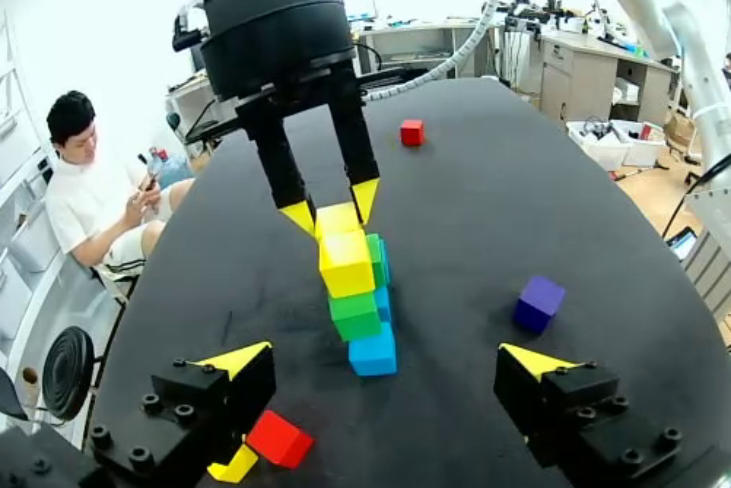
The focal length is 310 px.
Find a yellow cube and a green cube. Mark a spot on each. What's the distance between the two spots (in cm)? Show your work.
Yellow cube: pixel (345, 265), depth ≈ 18.6 cm
Green cube: pixel (358, 320), depth ≈ 19.7 cm
Gap across the image ≈ 3.8 cm
Depth gap = 19.7 - 18.6 = 1.1 cm
Distance = √(gap across the image² + depth gap²) = √(3.8² + 1.1²) = 4.0 cm
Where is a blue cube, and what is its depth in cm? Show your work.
Position in the image: (374, 352)
Edges: (348, 352), (395, 348)
Span in pixels = √((395 - 348)² + (352 - 348)²) = 47 px
True span ≈ 3.3 cm
Depth = focal length × true span / span in pixels = 310 × 3.3 / 47 = 21.8 cm
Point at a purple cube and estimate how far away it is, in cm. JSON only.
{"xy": [542, 295], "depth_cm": 21.5}
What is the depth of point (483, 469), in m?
0.155
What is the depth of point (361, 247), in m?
0.194
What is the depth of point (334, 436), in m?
0.186
